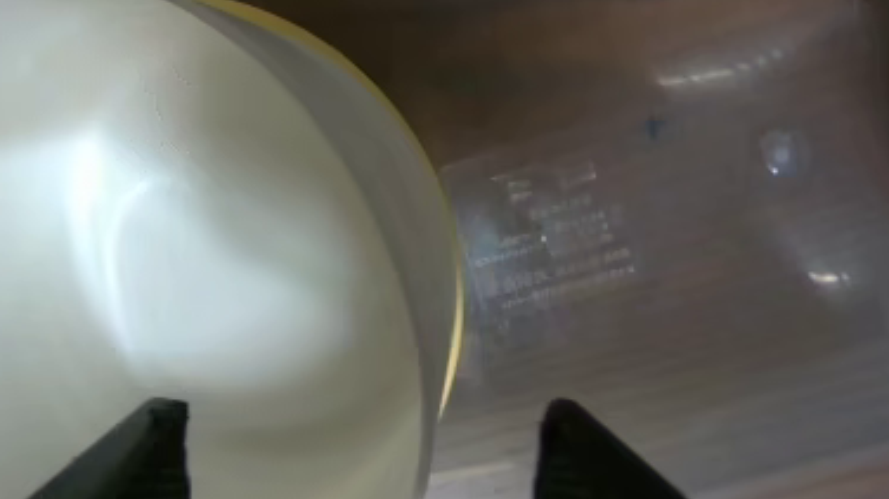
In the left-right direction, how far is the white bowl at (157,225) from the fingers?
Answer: Around 0.044 metres to the left.
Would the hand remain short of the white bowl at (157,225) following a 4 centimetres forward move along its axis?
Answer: Yep.
